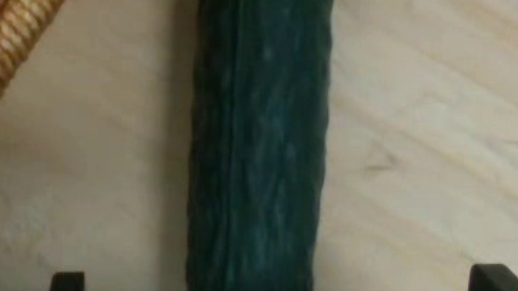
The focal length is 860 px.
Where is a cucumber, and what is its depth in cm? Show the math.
Position in the image: (264, 39)
Edge pixels: (192, 139), (325, 145)
Apparent size = √((325 - 192)² + (145 - 139)²) = 133 px
True size ≈ 3.8 cm
Depth = focal length × true size / apparent size = 860 × 3.8 / 133 = 24.6 cm
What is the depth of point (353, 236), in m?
0.267
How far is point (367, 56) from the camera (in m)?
0.274
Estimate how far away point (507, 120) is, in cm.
27.0
